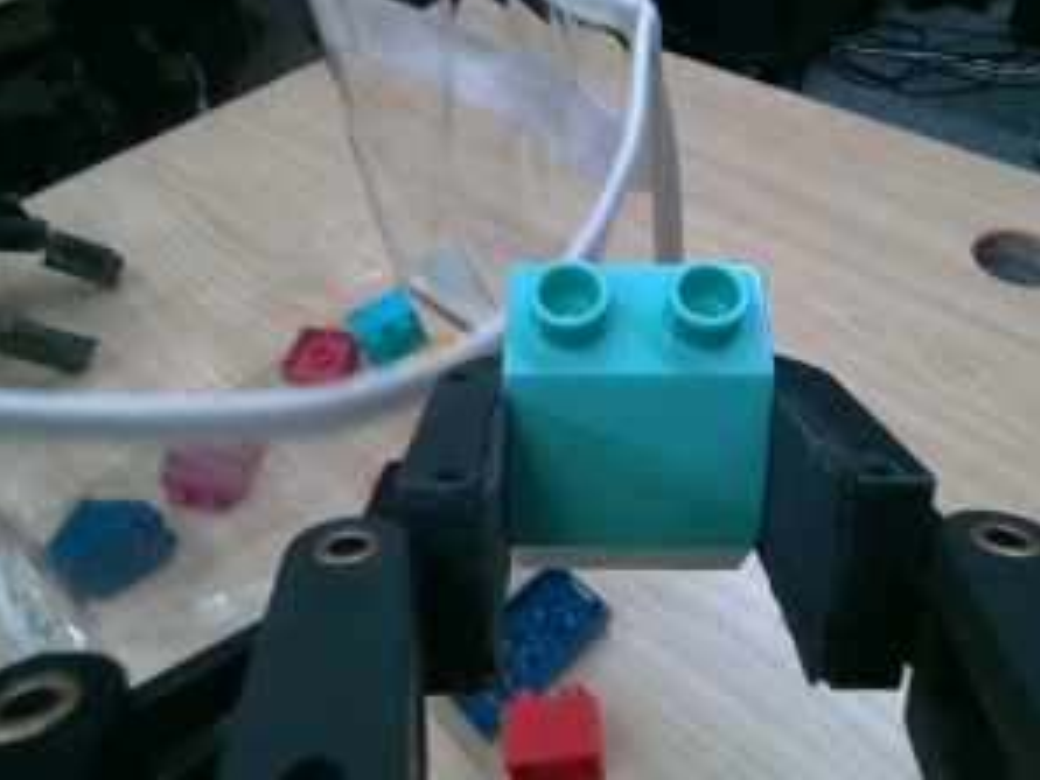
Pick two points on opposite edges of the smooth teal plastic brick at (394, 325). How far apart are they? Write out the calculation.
Real size ≈ 3.2 cm
Opposite edges: (357, 344), (416, 314)
Size in the image = sqrt((416 - 357)^2 + (344 - 314)^2) = 66 px
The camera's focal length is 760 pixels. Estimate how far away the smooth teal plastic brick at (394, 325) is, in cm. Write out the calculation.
Depth = focal length * real size / size in the image = 760 * 3.2 / 66 = 36.8 cm
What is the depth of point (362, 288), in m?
0.44
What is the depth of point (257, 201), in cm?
51.6
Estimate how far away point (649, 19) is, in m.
0.18
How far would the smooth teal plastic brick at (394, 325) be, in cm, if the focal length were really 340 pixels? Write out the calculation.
Depth = focal length * real size / size in the image = 340 * 3.2 / 66 = 16.5 cm
